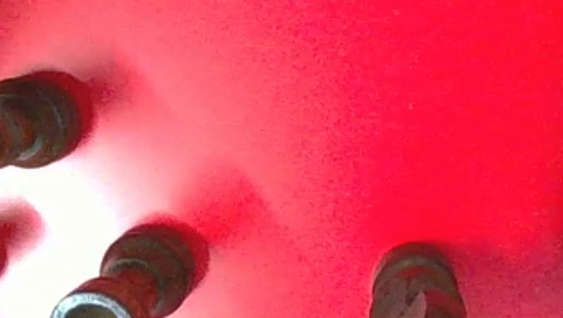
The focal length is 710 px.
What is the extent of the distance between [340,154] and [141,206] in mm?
38

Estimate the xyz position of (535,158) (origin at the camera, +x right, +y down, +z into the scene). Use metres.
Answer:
(0.047, 0.000, 0.126)

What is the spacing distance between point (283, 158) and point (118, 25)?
3.7cm

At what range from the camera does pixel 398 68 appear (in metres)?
0.127

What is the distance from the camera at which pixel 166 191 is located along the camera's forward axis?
0.448ft

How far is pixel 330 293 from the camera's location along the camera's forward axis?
0.448 feet

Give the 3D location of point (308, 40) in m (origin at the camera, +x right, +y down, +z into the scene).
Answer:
(0.005, -0.021, 0.128)

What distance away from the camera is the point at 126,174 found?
137 mm

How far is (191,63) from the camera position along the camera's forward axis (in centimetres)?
13.1

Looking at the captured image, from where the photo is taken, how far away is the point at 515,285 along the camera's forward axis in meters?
0.131

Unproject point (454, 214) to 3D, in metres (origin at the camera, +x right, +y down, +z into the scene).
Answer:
(0.033, 0.010, 0.130)

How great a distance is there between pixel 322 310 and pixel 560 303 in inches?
1.84

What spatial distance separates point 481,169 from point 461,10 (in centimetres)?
2.9

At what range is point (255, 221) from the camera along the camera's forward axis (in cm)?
13.6

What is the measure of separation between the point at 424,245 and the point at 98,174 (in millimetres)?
62

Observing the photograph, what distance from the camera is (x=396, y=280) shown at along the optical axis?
4.63 inches

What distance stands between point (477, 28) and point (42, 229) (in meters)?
0.088

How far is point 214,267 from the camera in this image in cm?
13.8
